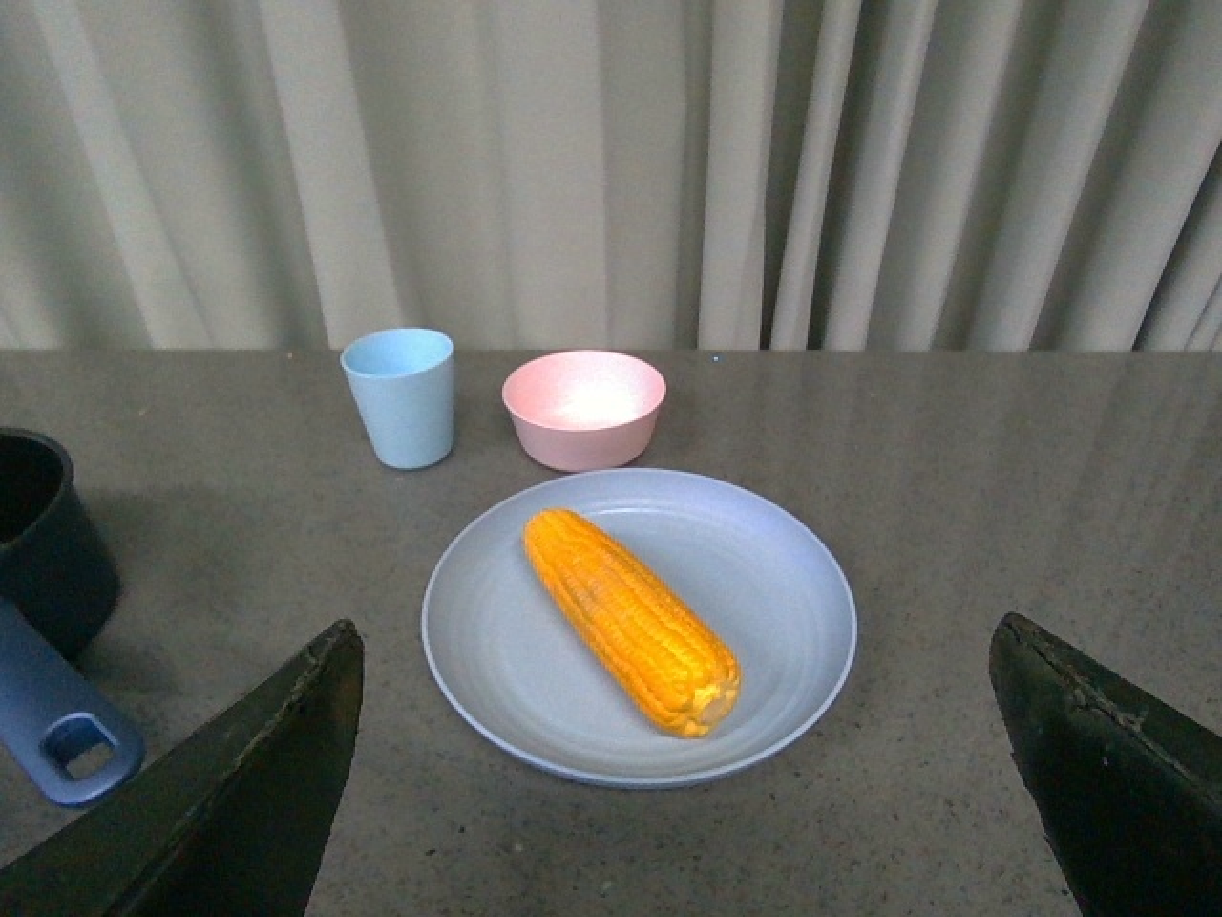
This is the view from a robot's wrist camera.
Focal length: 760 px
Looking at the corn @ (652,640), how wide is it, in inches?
About 1.9 in
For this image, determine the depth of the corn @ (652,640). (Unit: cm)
About 35.4 cm
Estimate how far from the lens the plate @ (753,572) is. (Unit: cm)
About 45.2 cm
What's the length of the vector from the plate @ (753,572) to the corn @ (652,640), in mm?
About 119 mm
